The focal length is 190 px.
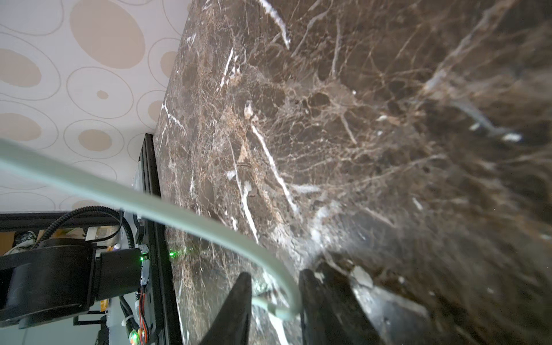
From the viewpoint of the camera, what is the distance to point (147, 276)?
0.968 ft

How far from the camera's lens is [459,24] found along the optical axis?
72 mm

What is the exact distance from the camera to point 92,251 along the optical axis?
273 millimetres

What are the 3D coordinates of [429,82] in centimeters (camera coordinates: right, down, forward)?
(6.1, -3.2, 7.7)

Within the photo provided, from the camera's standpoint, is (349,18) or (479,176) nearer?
(479,176)

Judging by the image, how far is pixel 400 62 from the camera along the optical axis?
0.280 ft

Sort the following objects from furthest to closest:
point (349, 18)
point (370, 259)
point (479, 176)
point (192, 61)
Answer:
point (192, 61)
point (349, 18)
point (370, 259)
point (479, 176)

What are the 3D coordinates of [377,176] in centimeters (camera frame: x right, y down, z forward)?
(4.6, 0.3, 8.7)

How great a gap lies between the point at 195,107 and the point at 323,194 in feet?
0.744

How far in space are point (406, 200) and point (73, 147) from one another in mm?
634

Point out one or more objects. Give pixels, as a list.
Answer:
- pale green cable (179, 215)

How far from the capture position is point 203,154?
227mm

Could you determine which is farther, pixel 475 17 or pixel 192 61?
pixel 192 61

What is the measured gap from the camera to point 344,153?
100 mm

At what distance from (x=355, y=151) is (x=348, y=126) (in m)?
0.013

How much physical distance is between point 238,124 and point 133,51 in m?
0.375

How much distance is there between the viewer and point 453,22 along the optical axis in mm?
74

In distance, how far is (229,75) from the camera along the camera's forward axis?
201 mm
